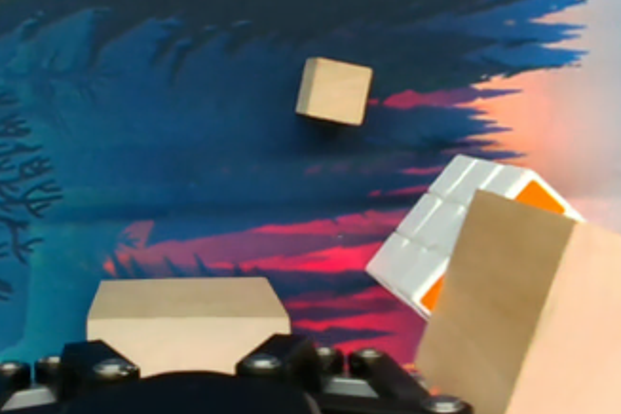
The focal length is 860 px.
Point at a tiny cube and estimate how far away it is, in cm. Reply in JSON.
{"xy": [335, 84], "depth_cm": 29.5}
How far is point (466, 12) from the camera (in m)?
0.317
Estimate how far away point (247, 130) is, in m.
0.314
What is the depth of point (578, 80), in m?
0.322
